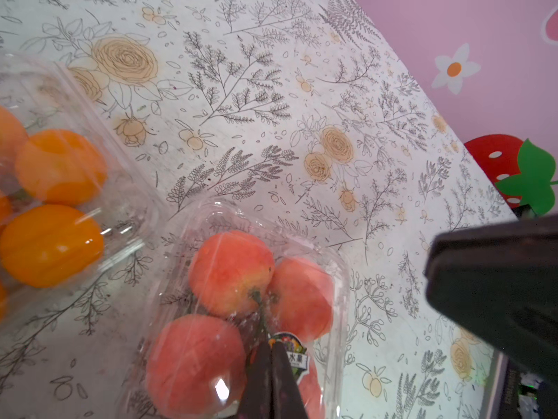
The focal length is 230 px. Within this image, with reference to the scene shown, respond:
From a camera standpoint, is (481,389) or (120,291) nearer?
(120,291)

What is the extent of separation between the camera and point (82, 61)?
147mm

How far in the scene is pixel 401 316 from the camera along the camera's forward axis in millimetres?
192

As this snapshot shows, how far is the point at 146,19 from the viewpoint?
0.182m

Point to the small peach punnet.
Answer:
(230, 276)

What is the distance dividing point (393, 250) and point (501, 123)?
0.989ft

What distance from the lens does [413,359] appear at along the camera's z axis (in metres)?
0.183

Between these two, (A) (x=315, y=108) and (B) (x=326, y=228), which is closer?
(B) (x=326, y=228)

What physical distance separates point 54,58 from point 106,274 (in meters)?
0.128

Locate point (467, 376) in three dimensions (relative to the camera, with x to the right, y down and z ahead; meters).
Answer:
(0.163, 0.136, 0.202)

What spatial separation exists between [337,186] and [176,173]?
13.3cm

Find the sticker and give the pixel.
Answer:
[291, 353]

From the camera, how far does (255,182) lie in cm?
17.4

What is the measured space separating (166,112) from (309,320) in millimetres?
153

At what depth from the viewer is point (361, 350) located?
0.164 meters

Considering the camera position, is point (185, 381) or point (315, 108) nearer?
point (185, 381)

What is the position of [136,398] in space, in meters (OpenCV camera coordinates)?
(-0.065, 0.080, 0.102)

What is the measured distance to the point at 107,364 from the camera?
0.102 m

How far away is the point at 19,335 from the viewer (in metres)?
0.093
